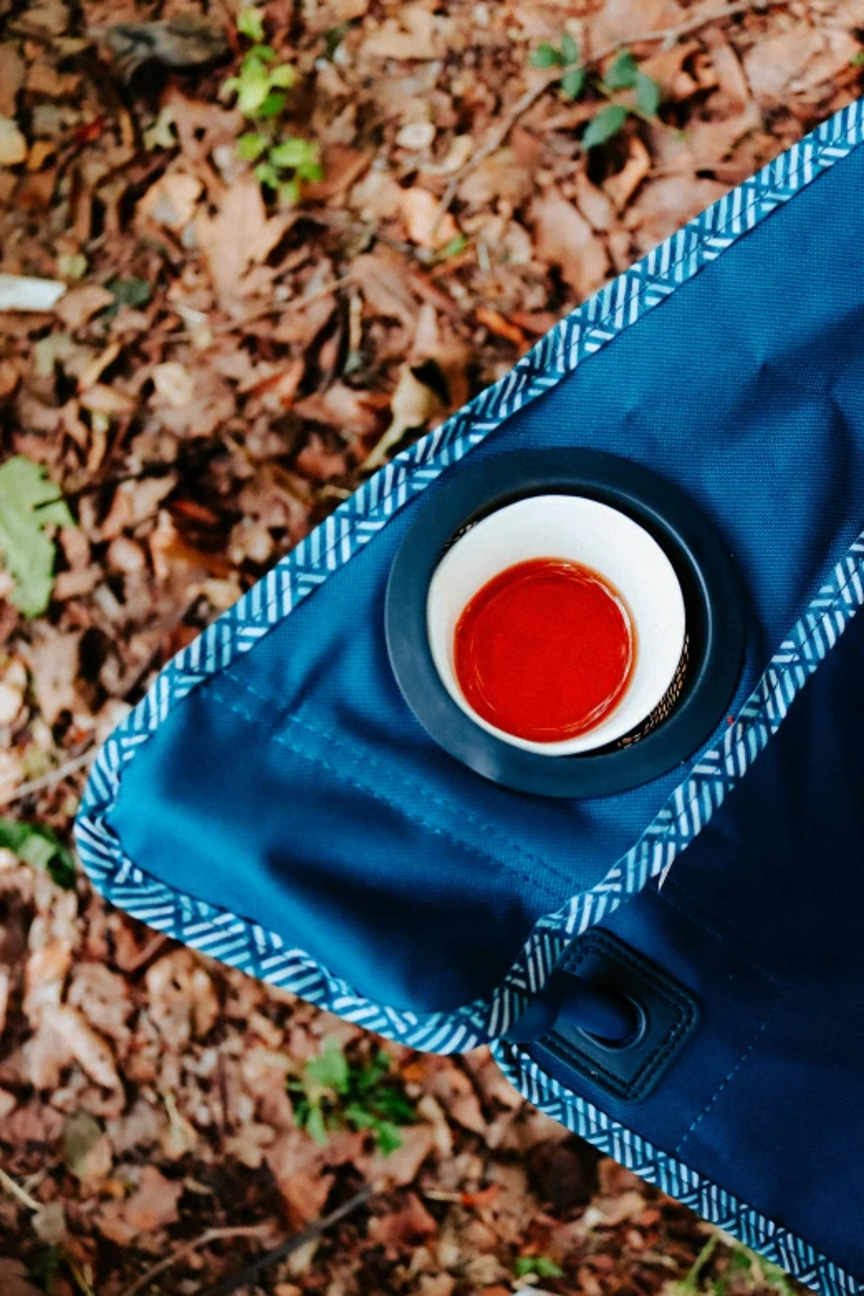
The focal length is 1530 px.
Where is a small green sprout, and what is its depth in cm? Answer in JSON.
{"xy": [264, 115], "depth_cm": 68.0}
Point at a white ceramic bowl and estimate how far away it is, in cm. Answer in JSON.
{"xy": [593, 552], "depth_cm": 48.7}
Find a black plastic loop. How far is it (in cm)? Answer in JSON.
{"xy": [697, 596], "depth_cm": 48.1}
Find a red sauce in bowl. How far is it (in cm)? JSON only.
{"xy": [545, 649], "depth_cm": 49.2}
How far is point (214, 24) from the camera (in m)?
0.684
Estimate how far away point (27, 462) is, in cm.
66.8
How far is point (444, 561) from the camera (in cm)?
47.8
